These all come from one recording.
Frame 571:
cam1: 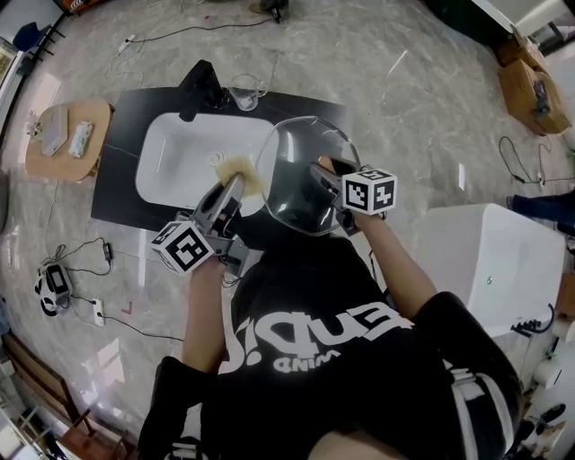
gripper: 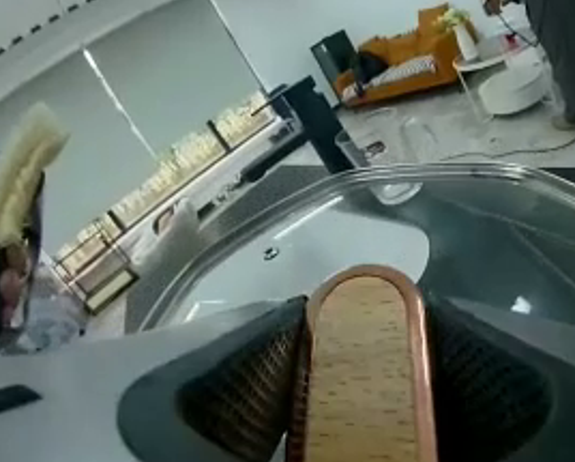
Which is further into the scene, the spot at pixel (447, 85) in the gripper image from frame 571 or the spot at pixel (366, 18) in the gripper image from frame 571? spot at pixel (366, 18) in the gripper image from frame 571
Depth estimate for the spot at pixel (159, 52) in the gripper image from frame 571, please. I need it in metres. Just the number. 3.67
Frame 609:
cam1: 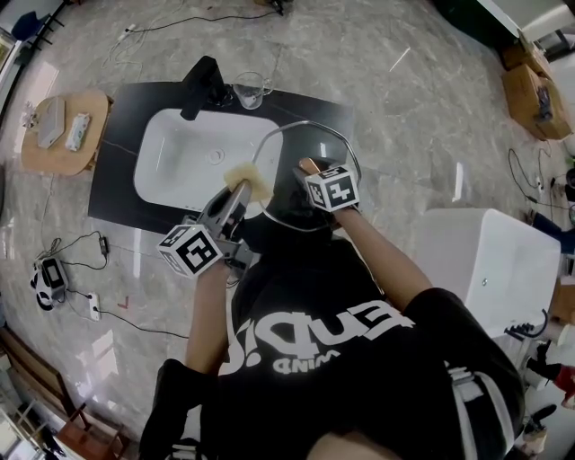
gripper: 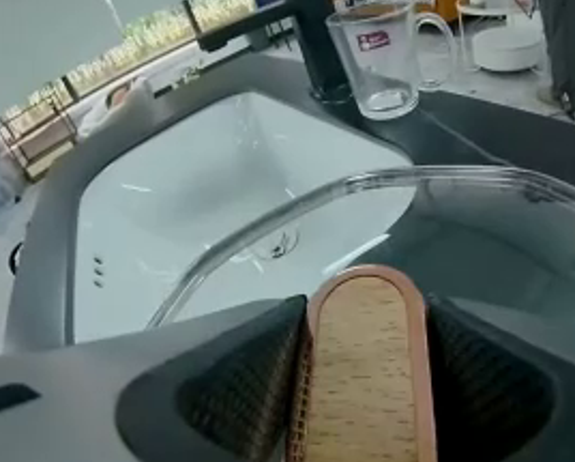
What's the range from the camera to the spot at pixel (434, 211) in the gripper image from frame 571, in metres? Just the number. 0.33
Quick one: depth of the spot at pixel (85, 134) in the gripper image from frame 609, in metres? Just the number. 3.00
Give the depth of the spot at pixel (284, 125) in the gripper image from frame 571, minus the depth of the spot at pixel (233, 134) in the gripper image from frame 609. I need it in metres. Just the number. 3.66
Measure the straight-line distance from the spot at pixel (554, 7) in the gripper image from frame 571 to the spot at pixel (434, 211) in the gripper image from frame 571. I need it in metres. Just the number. 1.27
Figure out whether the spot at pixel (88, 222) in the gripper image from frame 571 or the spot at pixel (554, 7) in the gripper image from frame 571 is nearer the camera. spot at pixel (554, 7) in the gripper image from frame 571
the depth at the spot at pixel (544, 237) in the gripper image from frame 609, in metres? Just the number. 0.15
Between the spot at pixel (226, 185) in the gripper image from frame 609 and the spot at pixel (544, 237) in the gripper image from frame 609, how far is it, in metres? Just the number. 0.47
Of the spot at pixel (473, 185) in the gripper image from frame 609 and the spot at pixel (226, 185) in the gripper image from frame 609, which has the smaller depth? spot at pixel (473, 185) in the gripper image from frame 609
